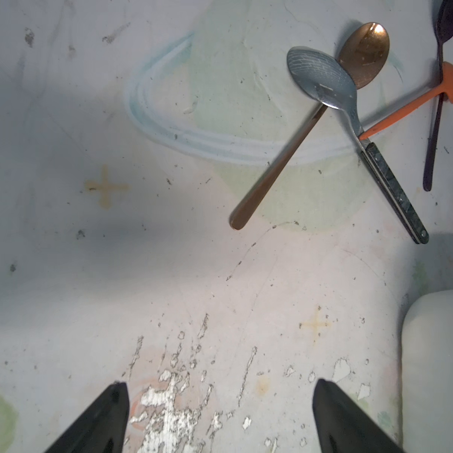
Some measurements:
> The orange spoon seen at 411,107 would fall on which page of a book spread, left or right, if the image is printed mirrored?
left
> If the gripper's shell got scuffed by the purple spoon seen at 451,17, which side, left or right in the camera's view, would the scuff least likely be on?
left
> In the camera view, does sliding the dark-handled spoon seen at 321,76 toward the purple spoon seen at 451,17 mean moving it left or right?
right
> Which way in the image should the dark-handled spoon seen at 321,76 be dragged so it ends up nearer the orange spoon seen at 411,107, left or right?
right
